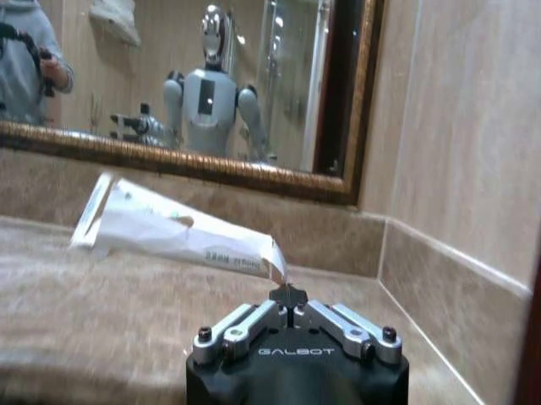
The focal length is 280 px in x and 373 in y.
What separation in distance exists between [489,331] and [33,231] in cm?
86.7

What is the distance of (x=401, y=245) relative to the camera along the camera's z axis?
0.611 m

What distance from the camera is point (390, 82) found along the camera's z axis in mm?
671

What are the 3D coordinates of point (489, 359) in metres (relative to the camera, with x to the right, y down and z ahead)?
(0.287, 0.150, 0.362)

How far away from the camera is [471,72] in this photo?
467mm

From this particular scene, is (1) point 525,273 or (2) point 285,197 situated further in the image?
(2) point 285,197

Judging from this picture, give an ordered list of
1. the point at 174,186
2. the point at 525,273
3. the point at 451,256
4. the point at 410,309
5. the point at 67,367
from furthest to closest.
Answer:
1. the point at 174,186
2. the point at 410,309
3. the point at 451,256
4. the point at 525,273
5. the point at 67,367

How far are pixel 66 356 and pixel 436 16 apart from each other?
2.459 feet

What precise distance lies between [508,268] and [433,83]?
0.334 meters

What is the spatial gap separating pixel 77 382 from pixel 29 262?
0.350m

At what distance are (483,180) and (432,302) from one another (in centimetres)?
17.6

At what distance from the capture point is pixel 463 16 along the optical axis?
49.8cm

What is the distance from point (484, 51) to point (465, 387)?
39.0cm

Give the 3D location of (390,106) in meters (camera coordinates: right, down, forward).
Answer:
(0.292, -0.188, 0.674)

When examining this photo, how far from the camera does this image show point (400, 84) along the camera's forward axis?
0.670m

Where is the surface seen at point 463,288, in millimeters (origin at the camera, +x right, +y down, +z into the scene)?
(293, 93, 419)

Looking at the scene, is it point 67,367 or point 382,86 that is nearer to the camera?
point 67,367

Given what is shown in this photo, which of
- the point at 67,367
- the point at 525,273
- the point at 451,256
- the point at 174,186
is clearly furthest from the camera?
the point at 174,186

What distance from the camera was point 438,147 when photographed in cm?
53.4

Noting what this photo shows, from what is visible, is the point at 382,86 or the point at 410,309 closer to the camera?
the point at 410,309

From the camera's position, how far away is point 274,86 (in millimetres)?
527

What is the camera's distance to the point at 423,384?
14.71 inches

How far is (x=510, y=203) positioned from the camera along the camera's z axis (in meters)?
0.366
